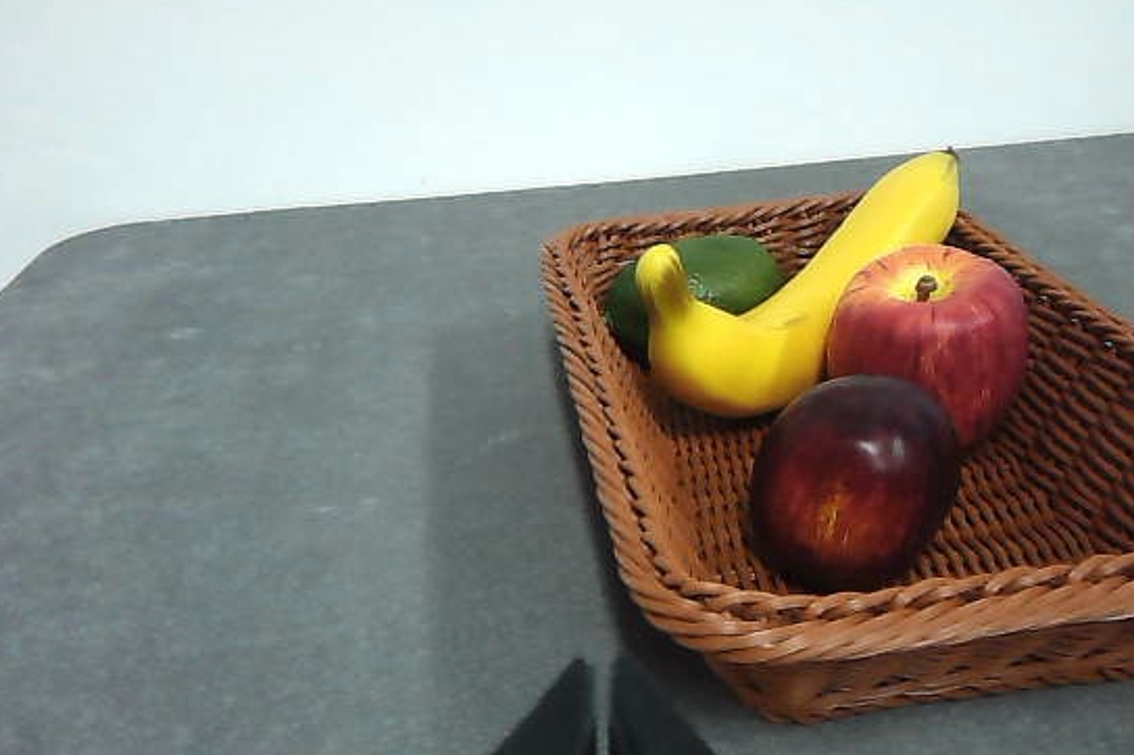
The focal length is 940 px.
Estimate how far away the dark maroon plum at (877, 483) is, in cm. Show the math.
True size ≈ 6.0 cm
Edge pixels: (751, 483), (957, 483)
Size in pixels = 957 - 751 = 206 px
Distance = focal length × true size / size in pixels = 940 × 6.0 / 206 = 27.4 cm
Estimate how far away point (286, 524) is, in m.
0.356
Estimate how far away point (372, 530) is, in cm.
35.1
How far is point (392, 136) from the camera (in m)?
0.664
